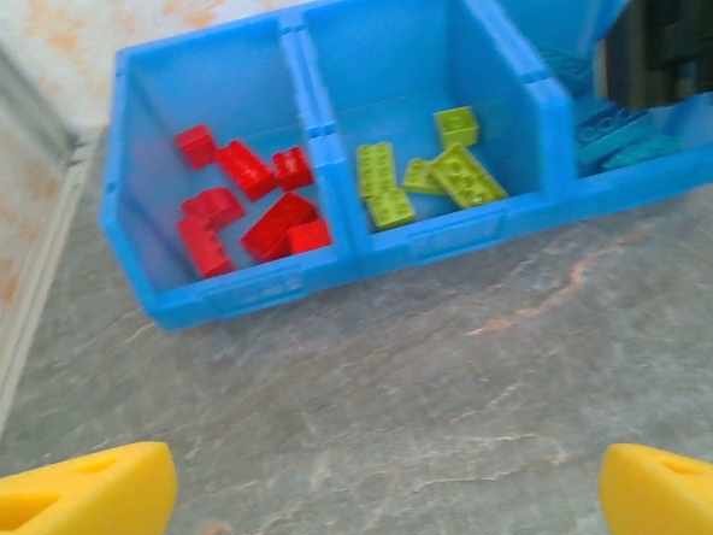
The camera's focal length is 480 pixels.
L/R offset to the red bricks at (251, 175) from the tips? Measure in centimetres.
12.5 left

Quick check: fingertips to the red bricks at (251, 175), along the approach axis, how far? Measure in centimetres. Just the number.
36.7

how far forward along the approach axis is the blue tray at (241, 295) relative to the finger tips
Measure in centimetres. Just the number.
23.5

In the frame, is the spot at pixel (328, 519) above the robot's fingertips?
no

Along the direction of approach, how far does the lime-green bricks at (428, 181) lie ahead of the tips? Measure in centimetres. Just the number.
34.2

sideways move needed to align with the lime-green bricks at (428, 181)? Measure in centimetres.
3.6 right

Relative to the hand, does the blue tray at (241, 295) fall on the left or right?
left

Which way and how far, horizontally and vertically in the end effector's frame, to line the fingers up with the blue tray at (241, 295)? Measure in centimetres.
10.4 left and 8.0 down

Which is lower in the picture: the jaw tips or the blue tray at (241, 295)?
the jaw tips

